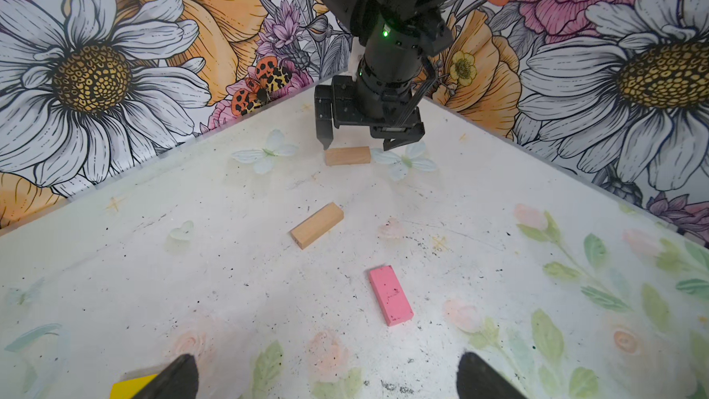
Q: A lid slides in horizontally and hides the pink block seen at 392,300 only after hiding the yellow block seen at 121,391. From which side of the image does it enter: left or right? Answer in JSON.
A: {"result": "left"}
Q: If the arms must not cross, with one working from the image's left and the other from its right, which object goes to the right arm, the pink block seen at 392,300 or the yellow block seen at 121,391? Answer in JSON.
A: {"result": "the pink block"}
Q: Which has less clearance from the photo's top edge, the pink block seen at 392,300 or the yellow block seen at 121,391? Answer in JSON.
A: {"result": "the pink block"}
